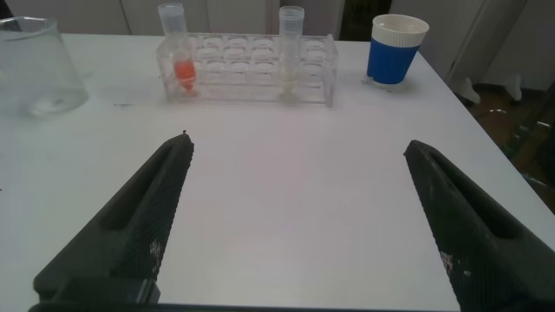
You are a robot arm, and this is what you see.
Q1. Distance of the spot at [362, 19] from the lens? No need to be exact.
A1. 274 centimeters.

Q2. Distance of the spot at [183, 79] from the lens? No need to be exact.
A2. 39 centimeters.

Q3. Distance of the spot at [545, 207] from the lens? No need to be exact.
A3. 28 centimeters.

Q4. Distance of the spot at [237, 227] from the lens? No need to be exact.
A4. 26 centimeters.

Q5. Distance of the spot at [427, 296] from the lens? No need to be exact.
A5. 22 centimeters.

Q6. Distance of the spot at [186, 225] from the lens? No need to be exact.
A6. 26 centimeters.

